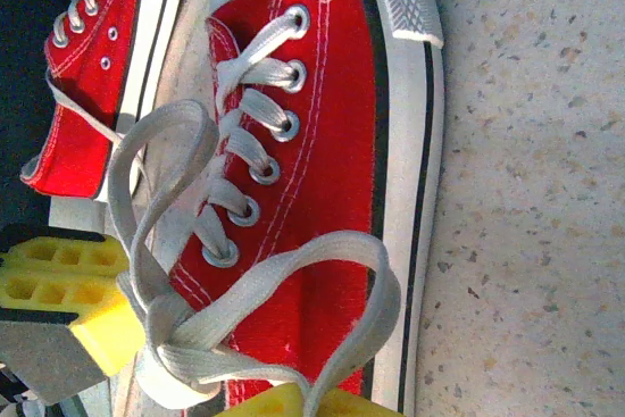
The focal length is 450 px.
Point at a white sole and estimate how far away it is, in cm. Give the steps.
Location: (164, 7)
Edge pixels: (132, 46), (165, 52)
Span in pixels = sqrt((165 - 132)**2 + (52 - 46)**2) = 34 px
Physical span ~ 2.2 cm
Distance from the camera = focal length * physical span / span in pixels = 450 * 2.2 / 34 = 29.1 cm
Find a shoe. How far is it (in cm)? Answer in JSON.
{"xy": [106, 46], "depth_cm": 29.1}
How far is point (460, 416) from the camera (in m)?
0.126
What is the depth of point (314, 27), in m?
0.130
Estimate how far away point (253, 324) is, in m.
0.129
